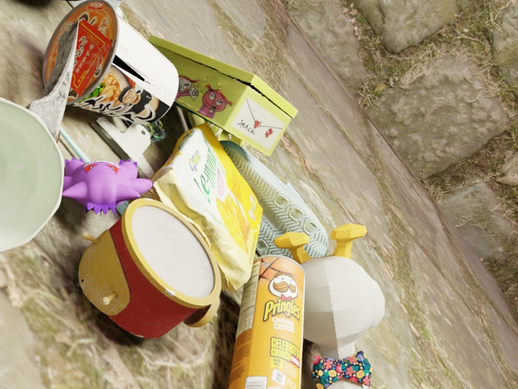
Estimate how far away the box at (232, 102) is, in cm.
85.7
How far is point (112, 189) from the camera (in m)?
0.57
